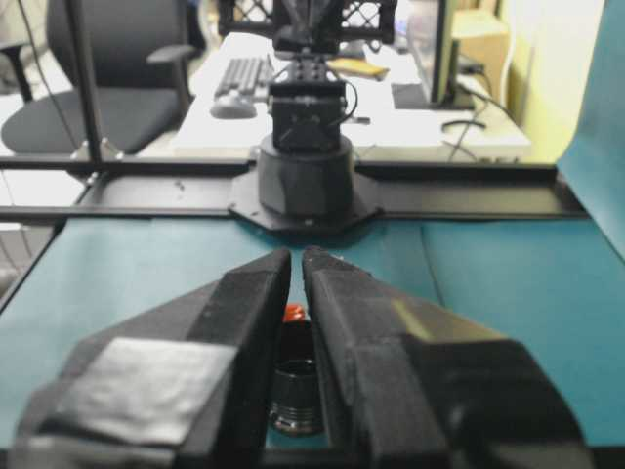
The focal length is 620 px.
1. Pick the farther one: the holder located at column 295, row 392 or the spot at pixel column 441, row 297.
That's the spot at pixel column 441, row 297.
2. Work out how far the spot at pixel column 187, row 134 is from the camera's viewpoint.
1.148 metres or so.
3. Depth estimate for the spot at pixel column 79, row 54, please.
Its depth is about 0.829 metres.
4. which one closer to camera, the spot at pixel column 89, row 251 or the spot at pixel column 165, row 58?
The spot at pixel column 89, row 251 is in front.
5. What is the true 3D distance from the spot at pixel column 475, row 36 to the holder located at column 295, row 392?
They're about 1.753 metres apart.
6. Compute the norm of the vector from the spot at pixel column 187, row 134 to the spot at pixel column 441, row 297.
roughly 0.687 metres
